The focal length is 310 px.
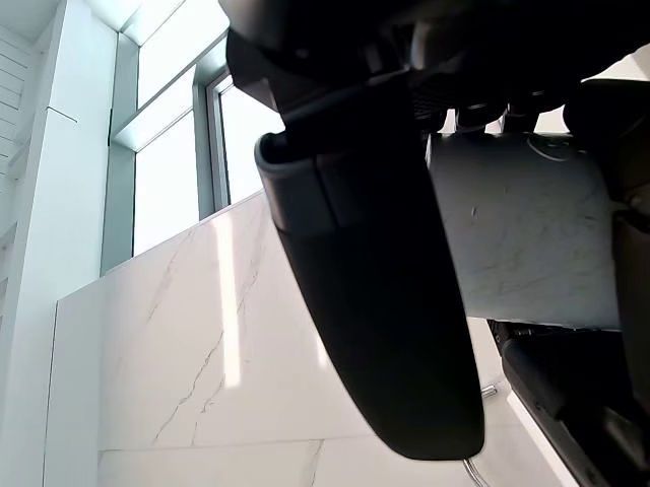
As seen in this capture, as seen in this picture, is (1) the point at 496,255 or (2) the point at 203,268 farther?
(2) the point at 203,268

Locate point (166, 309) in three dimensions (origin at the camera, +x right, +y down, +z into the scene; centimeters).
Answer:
(-37.2, 14.1, 68.9)

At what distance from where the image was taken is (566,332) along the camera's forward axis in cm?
9.9

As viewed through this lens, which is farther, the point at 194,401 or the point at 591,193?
the point at 194,401

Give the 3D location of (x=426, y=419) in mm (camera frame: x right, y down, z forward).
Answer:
(18, 32, 58)

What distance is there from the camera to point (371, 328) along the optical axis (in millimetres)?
53

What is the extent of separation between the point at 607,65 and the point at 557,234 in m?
0.040

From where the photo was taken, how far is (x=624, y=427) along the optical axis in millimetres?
78

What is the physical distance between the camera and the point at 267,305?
53.6cm

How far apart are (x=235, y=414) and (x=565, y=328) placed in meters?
0.556

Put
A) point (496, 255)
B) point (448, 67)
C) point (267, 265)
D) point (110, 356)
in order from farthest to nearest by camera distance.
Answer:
point (110, 356)
point (267, 265)
point (496, 255)
point (448, 67)

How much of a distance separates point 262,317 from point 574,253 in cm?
50.7

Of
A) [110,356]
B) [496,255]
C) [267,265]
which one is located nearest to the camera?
[496,255]

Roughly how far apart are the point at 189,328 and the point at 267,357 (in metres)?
0.224

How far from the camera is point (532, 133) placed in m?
0.093

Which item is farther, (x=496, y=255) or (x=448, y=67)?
(x=496, y=255)

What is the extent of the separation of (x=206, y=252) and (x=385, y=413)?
65.7 centimetres

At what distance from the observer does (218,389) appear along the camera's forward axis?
0.558 meters

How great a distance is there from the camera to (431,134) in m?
0.105

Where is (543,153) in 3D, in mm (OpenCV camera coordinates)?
(59, -26, 86)

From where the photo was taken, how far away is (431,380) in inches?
2.14

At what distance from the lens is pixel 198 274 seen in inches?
25.75

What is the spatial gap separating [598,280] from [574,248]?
1.3 centimetres
